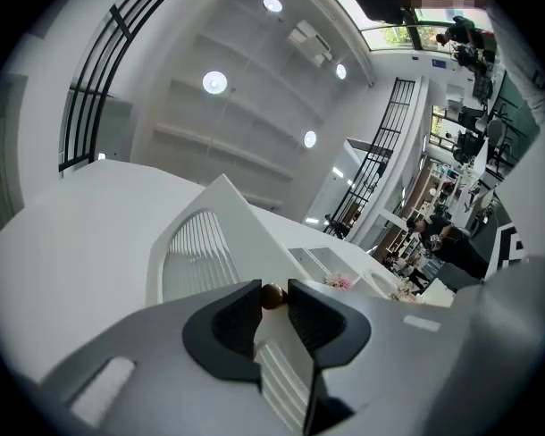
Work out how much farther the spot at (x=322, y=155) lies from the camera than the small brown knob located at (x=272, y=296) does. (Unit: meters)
About 4.51 m
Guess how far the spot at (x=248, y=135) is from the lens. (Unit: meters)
About 3.53 m
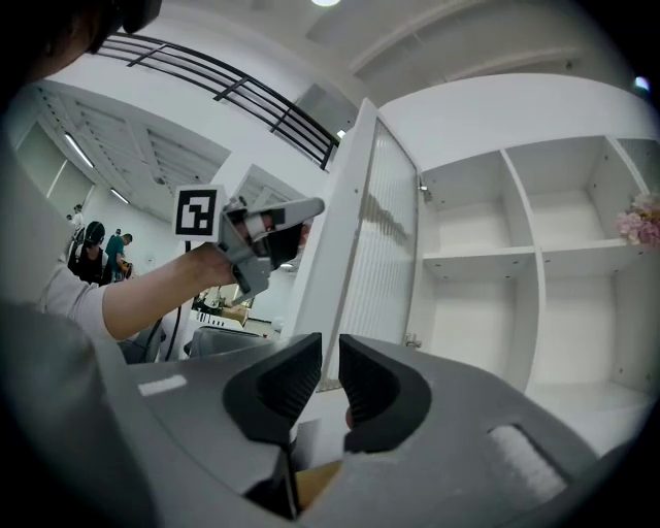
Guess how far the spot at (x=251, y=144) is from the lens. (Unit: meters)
About 1.07 m
